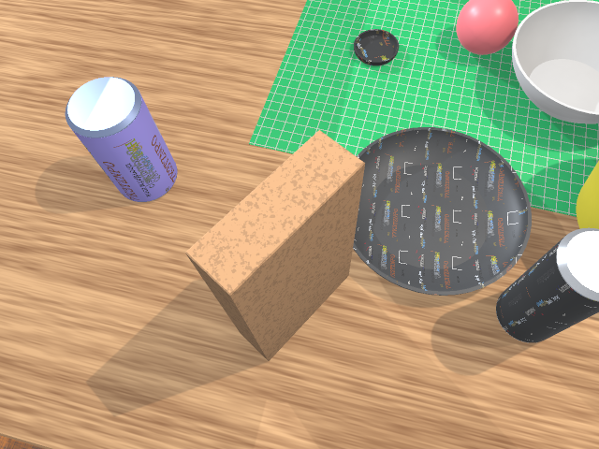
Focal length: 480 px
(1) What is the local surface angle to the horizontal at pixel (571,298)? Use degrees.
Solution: 90
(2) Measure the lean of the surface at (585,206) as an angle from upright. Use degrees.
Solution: 8
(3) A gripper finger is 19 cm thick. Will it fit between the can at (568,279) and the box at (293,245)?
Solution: no
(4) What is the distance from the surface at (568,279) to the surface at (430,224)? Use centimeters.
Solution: 17
